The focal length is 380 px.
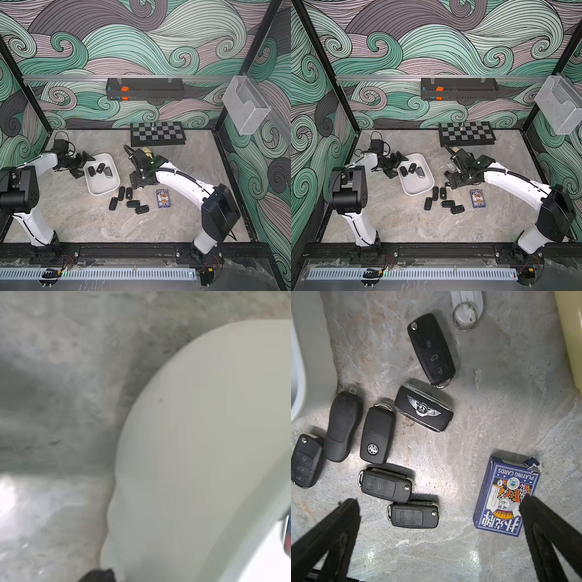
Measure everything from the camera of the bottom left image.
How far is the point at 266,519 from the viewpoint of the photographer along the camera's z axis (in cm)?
6.9

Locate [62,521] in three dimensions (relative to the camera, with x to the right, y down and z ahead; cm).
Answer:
(-2.1, 2.2, 13.2)

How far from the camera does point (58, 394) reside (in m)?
0.109

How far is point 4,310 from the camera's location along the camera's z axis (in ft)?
0.309

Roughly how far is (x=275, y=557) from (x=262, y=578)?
0.014m

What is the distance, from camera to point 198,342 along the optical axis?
4.33 inches

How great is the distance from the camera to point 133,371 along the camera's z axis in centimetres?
11.3

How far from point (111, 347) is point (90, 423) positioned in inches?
0.84

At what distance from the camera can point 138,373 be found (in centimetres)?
11.4

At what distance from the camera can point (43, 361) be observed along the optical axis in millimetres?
103

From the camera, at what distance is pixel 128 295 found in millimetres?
100

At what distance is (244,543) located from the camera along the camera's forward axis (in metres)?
0.070

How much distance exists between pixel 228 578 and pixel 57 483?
0.214 feet

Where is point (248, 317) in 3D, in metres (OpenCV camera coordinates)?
(0.031, -0.035, 0.116)

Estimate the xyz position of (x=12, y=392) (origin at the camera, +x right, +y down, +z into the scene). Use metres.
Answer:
(-0.028, -0.011, 0.105)
